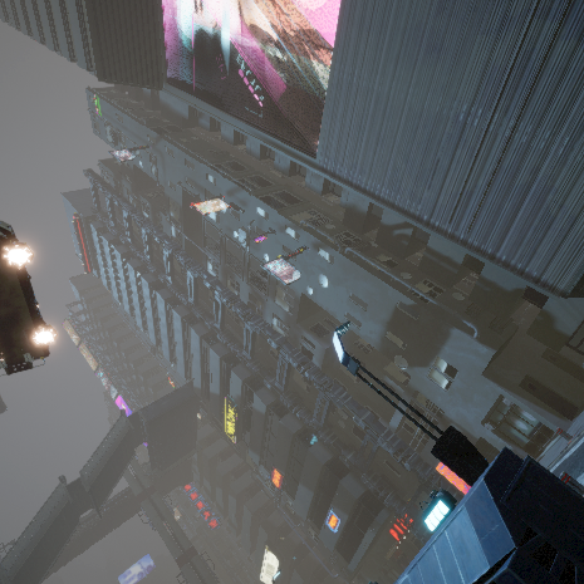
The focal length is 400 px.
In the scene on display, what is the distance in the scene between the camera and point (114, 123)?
1550 inches

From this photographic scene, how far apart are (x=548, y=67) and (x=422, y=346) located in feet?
44.1

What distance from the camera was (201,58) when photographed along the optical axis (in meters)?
49.2

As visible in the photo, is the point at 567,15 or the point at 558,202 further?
the point at 558,202

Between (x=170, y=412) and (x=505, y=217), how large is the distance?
1428 inches

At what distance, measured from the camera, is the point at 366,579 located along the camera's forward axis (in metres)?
35.3

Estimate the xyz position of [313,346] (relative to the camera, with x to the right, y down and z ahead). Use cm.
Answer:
(155, 383, 2864)

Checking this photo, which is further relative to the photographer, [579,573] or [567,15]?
[567,15]

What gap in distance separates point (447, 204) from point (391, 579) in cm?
3197

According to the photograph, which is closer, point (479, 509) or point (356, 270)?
point (479, 509)

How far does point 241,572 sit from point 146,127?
3089 inches

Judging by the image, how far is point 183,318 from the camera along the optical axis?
37.1 metres

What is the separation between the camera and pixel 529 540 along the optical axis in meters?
5.84

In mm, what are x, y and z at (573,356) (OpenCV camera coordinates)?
(14951, 3391, 20769)

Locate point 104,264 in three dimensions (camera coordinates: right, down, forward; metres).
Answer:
(-22.49, -3.37, 49.44)

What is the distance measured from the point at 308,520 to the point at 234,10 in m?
51.2

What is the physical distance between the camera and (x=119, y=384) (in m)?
66.9

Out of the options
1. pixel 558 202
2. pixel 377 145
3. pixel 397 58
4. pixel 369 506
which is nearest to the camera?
pixel 558 202

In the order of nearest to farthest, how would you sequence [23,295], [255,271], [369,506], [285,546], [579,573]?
[579,573]
[23,295]
[369,506]
[255,271]
[285,546]

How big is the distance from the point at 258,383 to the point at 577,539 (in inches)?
1096

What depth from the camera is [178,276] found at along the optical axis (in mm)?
41453

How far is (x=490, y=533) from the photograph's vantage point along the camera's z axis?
20.1 feet

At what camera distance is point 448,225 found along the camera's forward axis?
15799 mm
